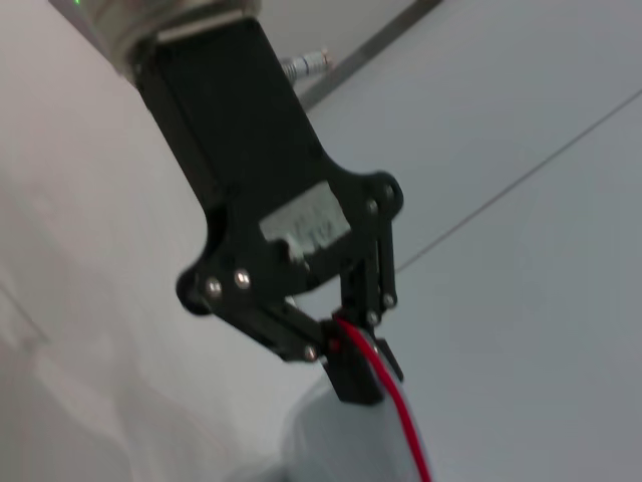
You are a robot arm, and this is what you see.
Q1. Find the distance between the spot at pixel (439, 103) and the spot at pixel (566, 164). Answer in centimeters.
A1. The Euclidean distance from the spot at pixel (439, 103) to the spot at pixel (566, 164) measures 20.7cm.

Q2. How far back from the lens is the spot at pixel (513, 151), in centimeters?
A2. The z-distance from the camera to the spot at pixel (513, 151) is 69.0cm.

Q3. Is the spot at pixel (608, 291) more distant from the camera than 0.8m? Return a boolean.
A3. false

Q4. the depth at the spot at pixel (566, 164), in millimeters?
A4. The spot at pixel (566, 164) appears at a camera distance of 646mm.

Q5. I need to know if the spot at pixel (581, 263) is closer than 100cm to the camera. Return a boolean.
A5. true

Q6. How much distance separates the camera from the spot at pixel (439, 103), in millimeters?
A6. From the viewpoint of this photo, the spot at pixel (439, 103) is 795mm away.

